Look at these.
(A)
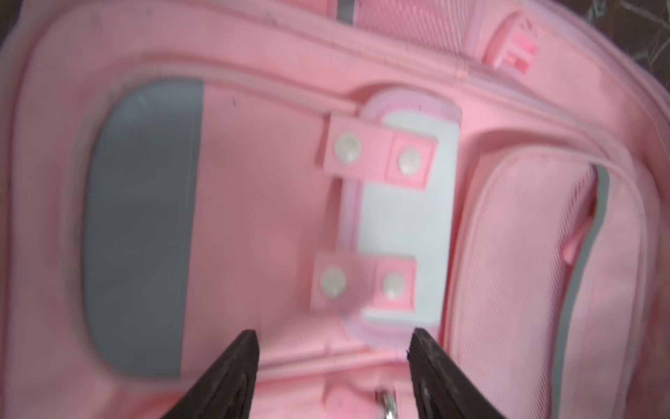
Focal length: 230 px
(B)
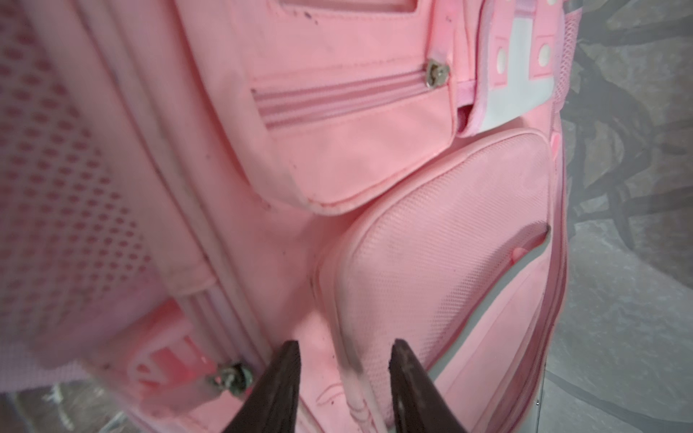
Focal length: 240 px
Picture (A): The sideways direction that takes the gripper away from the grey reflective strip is right.
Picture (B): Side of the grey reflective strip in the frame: right.
